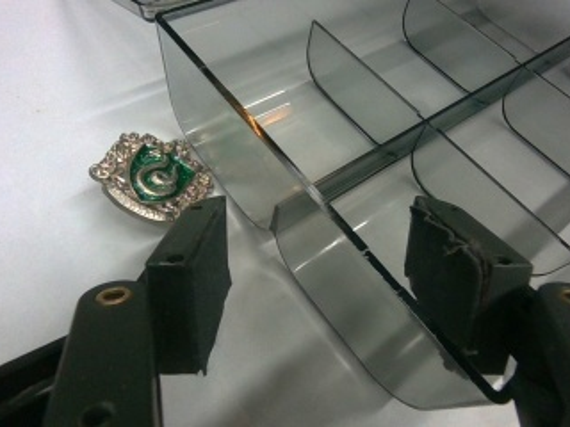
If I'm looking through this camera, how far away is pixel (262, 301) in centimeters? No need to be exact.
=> Approx. 12 centimeters
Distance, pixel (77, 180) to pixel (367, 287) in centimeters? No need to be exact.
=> Approx. 10 centimeters
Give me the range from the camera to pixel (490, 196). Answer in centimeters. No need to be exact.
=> Approx. 14 centimeters
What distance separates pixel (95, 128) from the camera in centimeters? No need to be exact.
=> Approx. 14 centimeters
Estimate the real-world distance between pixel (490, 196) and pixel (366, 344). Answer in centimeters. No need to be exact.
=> Approx. 8 centimeters
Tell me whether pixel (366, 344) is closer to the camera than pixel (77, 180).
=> Yes
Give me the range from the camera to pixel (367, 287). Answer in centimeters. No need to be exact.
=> Approx. 8 centimeters
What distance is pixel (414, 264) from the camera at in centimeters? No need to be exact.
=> Approx. 9 centimeters
